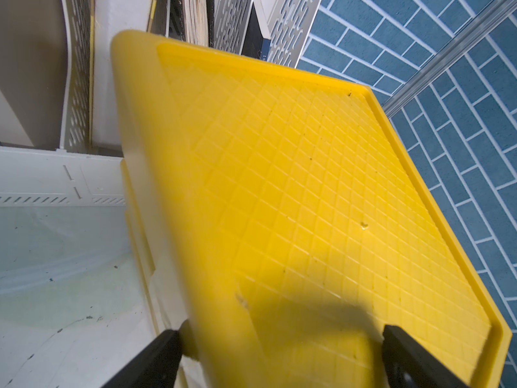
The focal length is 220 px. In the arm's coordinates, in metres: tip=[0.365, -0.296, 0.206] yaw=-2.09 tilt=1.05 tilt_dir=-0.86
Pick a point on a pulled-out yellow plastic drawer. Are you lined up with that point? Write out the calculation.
Pulled-out yellow plastic drawer: pixel (296, 244)
Going straight down, the gripper lands at: (279, 331)
Gap right in the image ~ -0.003 m
Gap up in the image ~ 0.030 m
Image right, in the arm's axes = (cos(yaw), sin(yaw)) = (cos(-2.09), sin(-2.09)) = (-0.496, -0.868)
Image up, in the arm's axes = (-sin(yaw), cos(yaw)) = (0.868, -0.496)
Move = gap right * image right + gap up * image up = -0.003 * (-0.496, -0.868) + 0.030 * (0.868, -0.496) = (0.028, -0.012) m
Target = tip + move = (0.365, -0.296) + (0.028, -0.012) = (0.393, -0.308) m
Length of the move = sqrt(0.028**2 + (-0.012)**2) = 0.030 m
Lined up (within 0.02 m)? 0.030 >= 0.02, so no
